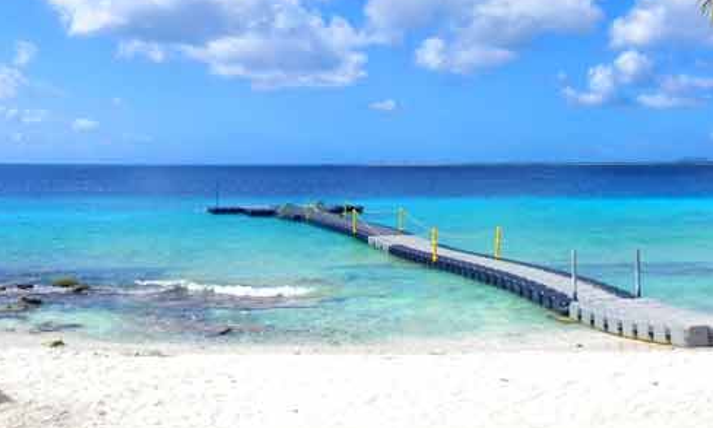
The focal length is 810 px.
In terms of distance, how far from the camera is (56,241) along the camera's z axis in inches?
1328

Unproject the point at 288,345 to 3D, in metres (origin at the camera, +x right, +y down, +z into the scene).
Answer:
(-1.16, 2.24, 14.00)

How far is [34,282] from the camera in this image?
72.5ft

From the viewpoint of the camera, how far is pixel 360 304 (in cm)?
1835

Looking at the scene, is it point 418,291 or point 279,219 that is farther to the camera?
point 279,219

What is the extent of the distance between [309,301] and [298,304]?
47 centimetres

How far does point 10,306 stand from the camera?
1813 cm

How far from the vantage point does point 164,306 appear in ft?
60.2

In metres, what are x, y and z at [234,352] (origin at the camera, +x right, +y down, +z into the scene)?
(-1.98, 2.25, 13.31)

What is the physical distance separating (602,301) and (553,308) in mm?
1203

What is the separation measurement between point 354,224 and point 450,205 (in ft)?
109

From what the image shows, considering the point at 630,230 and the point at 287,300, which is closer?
the point at 287,300

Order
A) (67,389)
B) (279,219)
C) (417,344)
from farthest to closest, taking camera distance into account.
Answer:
(279,219), (417,344), (67,389)

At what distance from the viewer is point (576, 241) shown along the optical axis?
32.4 meters

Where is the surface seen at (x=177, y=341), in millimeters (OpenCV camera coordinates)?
(-3177, 2250, 14553)

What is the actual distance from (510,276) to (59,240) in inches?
862

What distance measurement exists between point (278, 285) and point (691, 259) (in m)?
13.7

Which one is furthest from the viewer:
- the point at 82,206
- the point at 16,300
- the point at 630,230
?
the point at 82,206

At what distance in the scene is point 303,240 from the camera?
33.1 m

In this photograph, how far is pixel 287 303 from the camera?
1849 cm

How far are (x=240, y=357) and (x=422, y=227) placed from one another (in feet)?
105

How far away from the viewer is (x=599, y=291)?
17323mm
